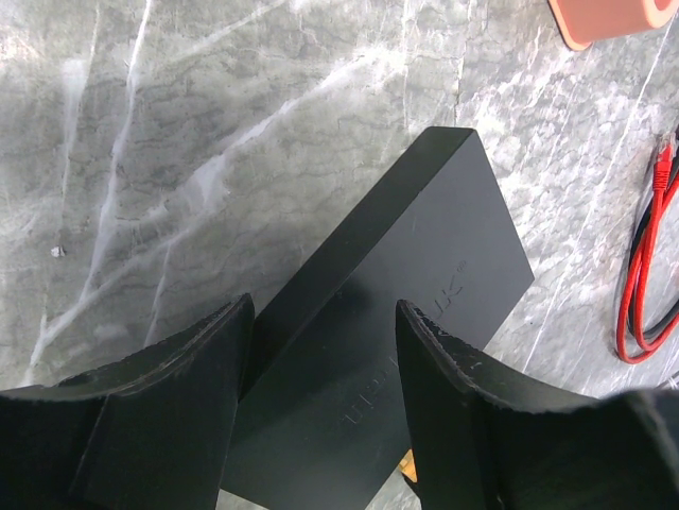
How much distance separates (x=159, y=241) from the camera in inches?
5.10

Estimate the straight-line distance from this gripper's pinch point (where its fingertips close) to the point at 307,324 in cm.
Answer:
1.2

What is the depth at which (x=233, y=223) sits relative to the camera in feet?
0.47

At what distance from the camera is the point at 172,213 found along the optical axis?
130 millimetres

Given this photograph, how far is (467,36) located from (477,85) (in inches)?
0.87

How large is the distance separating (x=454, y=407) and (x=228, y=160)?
10.2cm

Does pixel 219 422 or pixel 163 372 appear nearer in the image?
pixel 163 372

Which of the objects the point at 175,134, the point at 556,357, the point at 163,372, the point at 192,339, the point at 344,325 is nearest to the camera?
the point at 163,372

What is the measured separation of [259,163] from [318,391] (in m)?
0.08

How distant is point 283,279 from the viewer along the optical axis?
160mm

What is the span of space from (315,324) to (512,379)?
0.07 metres

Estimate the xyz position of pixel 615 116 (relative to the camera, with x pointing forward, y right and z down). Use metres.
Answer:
(0.271, 0.183, -0.093)

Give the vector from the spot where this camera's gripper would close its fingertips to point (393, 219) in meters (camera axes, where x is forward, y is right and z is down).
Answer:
(0.001, 0.026, -0.032)

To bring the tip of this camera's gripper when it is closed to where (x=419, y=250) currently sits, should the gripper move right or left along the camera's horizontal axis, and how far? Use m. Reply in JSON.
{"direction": "right", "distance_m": 0.037}

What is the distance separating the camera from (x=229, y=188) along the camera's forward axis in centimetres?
13.8

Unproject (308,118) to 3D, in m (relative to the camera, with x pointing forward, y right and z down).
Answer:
(0.147, -0.011, -0.049)

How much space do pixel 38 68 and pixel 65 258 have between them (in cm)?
4.9

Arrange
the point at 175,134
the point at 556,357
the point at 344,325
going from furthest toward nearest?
the point at 556,357
the point at 344,325
the point at 175,134

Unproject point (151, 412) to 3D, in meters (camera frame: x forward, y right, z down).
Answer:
(0.074, -0.034, 0.028)

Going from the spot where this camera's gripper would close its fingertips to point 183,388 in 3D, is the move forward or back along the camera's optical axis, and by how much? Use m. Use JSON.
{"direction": "back", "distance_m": 0.060}

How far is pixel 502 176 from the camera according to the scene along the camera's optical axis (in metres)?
0.22

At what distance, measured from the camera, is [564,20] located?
20.9 centimetres

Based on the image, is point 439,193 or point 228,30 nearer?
point 228,30

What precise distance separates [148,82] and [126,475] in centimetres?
10.0

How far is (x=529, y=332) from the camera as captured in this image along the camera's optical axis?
0.28 m

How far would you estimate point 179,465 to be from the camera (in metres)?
0.09
